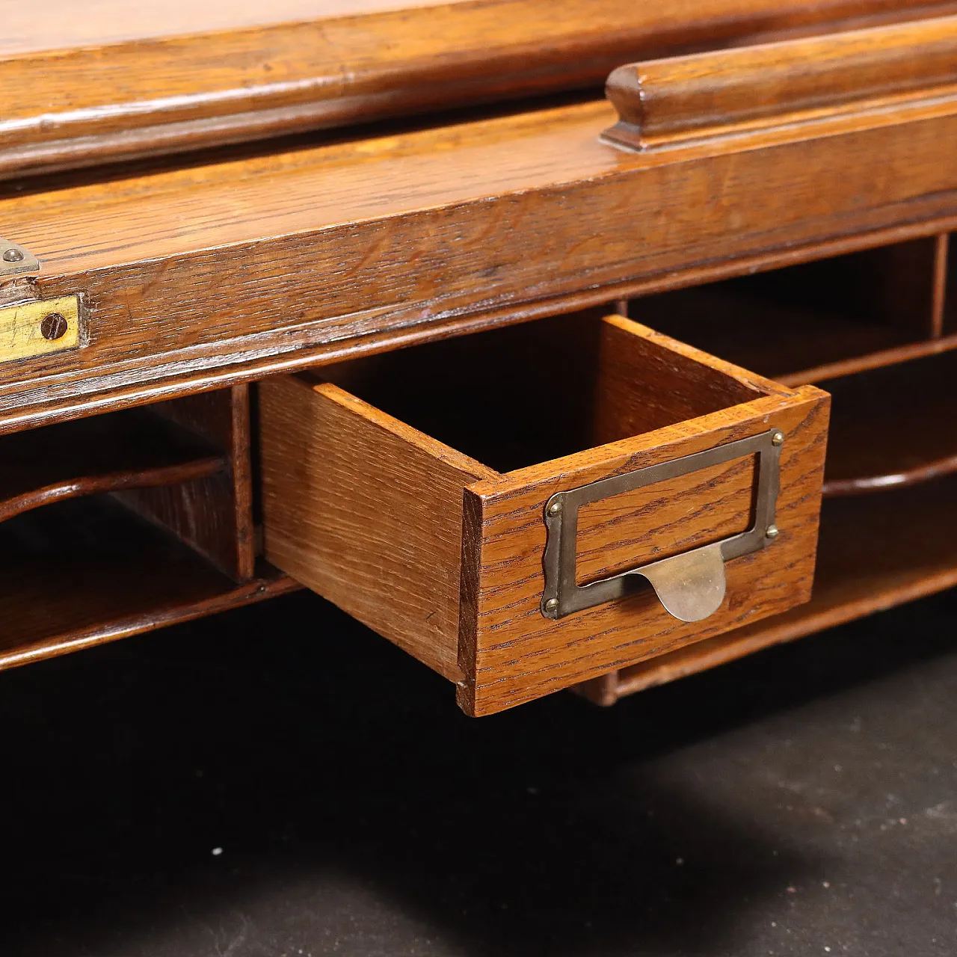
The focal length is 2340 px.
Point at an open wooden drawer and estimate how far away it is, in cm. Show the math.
Position in the image: (543, 499)
Opposite edges: (264, 499), (819, 499)
Apparent span = 819 − 264 = 555 px
Actual span ≈ 16.6 cm
Depth = focal length × actual span ÷ apparent span = 2340 × 16.6 ÷ 555 = 70.0 cm
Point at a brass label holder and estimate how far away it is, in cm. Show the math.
Position in the image: (667, 574)
Opposite edges: (544, 584), (778, 490)
Apparent span = √((778 − 544)² + (584 − 490)²) = 252 px
Actual span ≈ 7.4 cm
Depth = focal length × actual span ÷ apparent span = 2340 × 7.4 ÷ 252 = 68.7 cm
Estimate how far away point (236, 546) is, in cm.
73.5
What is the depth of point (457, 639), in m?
0.672
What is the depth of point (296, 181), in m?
0.736
